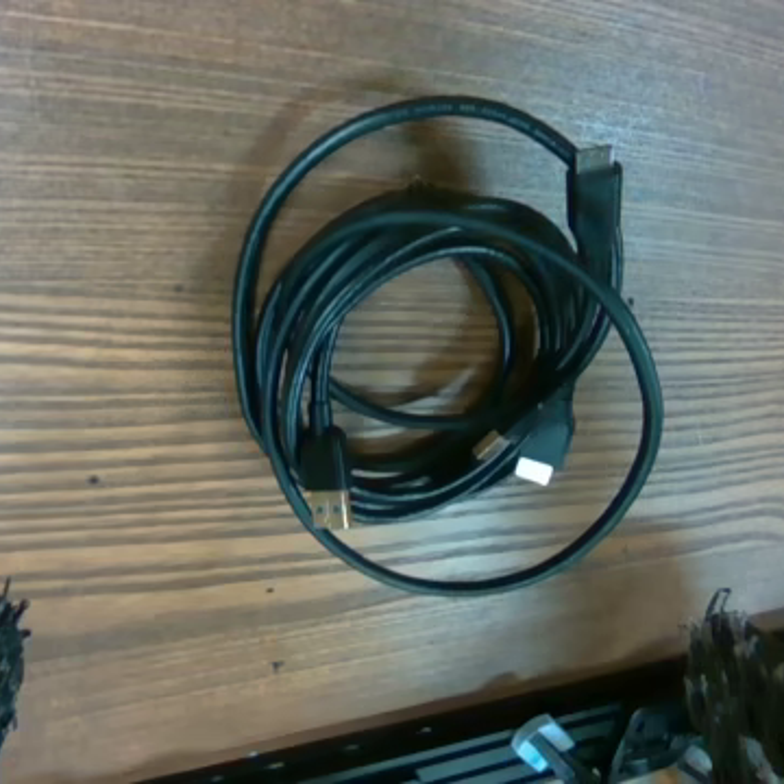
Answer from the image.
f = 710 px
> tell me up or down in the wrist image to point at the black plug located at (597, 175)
It's up.
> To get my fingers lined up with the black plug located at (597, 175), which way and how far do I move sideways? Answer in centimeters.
Roughly 6.7 centimeters to the right for the black plug located at (597, 175).
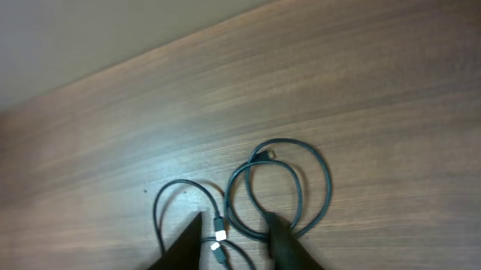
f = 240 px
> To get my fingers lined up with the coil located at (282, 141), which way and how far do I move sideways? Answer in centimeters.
Roughly 6.3 centimeters to the right for the coil located at (282, 141).
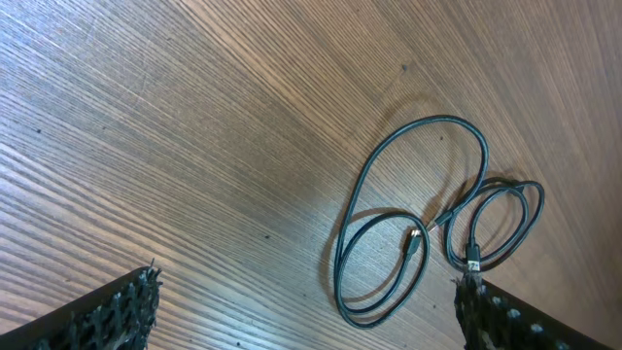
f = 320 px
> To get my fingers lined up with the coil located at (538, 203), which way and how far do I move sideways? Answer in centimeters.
Roughly 29.5 centimeters to the right for the coil located at (538, 203).
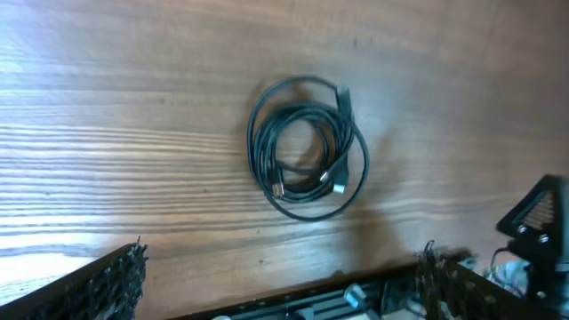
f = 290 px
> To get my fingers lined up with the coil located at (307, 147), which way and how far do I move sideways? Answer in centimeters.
Roughly 2.8 centimeters to the right for the coil located at (307, 147).
